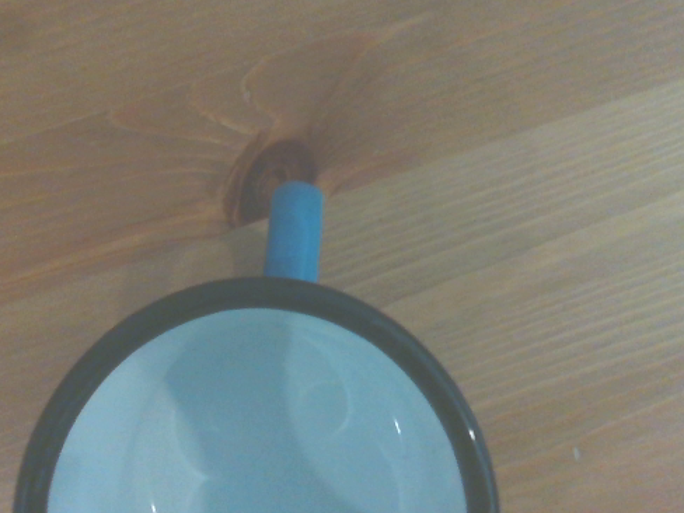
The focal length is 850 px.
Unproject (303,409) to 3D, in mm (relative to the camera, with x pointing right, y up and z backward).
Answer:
(-11, -43, -238)

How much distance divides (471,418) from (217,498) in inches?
3.95

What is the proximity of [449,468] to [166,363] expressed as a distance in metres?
0.101

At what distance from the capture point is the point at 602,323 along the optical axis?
243 millimetres

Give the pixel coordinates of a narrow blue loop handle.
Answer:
[292,231]

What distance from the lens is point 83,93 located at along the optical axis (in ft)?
0.812

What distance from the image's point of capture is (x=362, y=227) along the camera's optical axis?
0.803 feet

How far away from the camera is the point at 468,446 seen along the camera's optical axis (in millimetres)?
160

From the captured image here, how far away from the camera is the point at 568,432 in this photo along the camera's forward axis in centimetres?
24.0

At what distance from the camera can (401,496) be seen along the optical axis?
0.773 feet

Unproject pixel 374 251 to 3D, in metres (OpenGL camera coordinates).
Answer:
(0.009, 0.001, -0.244)

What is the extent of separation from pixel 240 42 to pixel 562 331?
0.411 ft

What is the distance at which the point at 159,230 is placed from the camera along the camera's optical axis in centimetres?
24.4

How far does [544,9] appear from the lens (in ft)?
0.831

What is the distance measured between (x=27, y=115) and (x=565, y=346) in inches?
6.64
